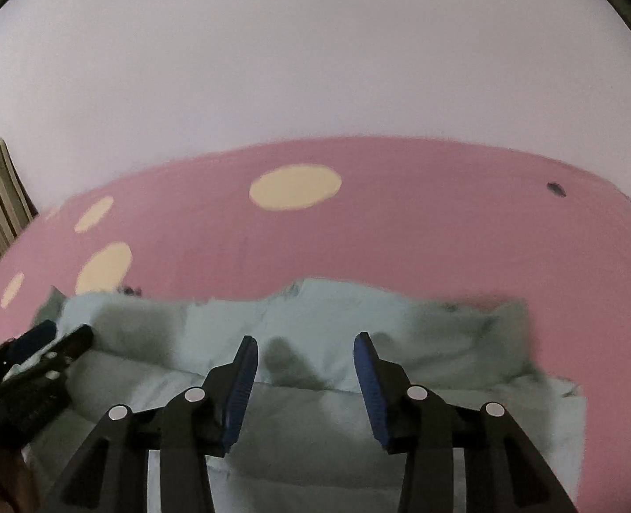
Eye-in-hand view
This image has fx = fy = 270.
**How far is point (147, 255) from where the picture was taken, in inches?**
10.6in

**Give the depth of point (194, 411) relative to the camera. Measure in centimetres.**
6.4cm

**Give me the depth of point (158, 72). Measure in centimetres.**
35.2cm

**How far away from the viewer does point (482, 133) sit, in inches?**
14.7in

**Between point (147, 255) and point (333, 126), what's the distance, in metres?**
0.345m

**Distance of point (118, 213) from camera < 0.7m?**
Yes

